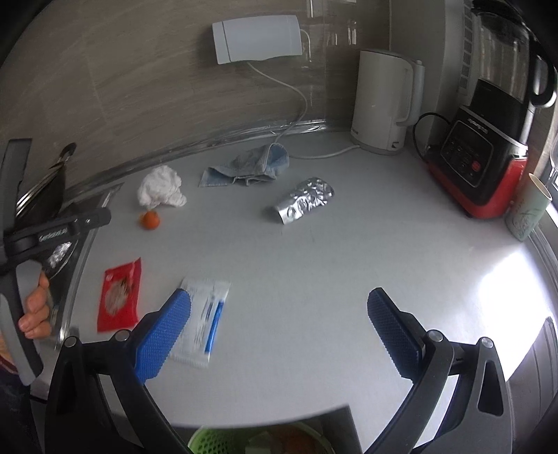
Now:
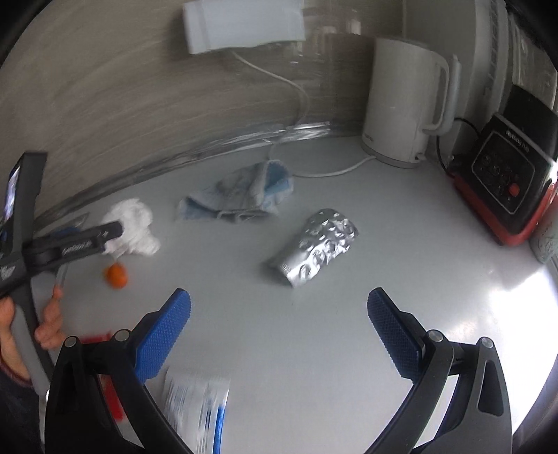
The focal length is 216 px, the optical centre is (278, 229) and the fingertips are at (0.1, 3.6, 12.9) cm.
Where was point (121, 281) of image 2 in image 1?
[153, 225]
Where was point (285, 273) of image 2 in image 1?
[277, 212]
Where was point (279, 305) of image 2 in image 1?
[272, 234]
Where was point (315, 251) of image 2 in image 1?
[299, 199]
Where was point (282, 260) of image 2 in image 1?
[276, 204]
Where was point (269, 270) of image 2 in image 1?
[267, 212]
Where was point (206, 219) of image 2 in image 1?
[223, 184]
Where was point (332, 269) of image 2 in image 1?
[313, 215]
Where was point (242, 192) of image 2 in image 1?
[251, 165]
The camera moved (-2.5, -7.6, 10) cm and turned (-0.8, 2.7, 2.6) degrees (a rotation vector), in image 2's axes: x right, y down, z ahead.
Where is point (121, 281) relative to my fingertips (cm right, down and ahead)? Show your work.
In image 1: (153, 225)
Lens distortion: too large to triangulate
Depth: about 22.6 cm
Right of the camera: about -21.0 cm
Down from the camera: about 6.9 cm
Offset = (right, down, depth) - fingertips = (-21.0, 6.9, 22.6) - (0.1, 3.6, 12.9) = (-21.1, 3.3, 9.7) cm
Would the fingertips close on that exact spot? no
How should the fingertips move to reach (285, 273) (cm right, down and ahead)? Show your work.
In image 1: (277, 212)
Lens distortion: small
With the camera's turn undone = (277, 212) rotated by (0.8, -2.7, -2.6) degrees = (266, 209)
Parallax in y = 209 - 273 = -64 px
Pixels from centre = 209 - 229 = -20 px
Depth = (focal length * move down - pixels from centre * move ahead) / parallax = (216 * (-7.6) - (-20) * 10) / (-64) = (-1641.6 - (-200)) / (-64) = -1441.6 / (-64) = 22.5 cm
Right of the camera = (x - centre x) * depth / focal length = (285 - 278) * 22.5 / 216 = 0.7 cm
Down from the camera = (y - centre y) * depth / focal length = (273 - 229) * 22.5 / 216 = 4.6 cm
Offset = (right, down, depth) - fingertips = (0.7, 4.6, 22.5) - (0.1, 3.6, 12.9) = (0.6, 1.0, 9.6) cm
Would the fingertips close on that exact spot? no
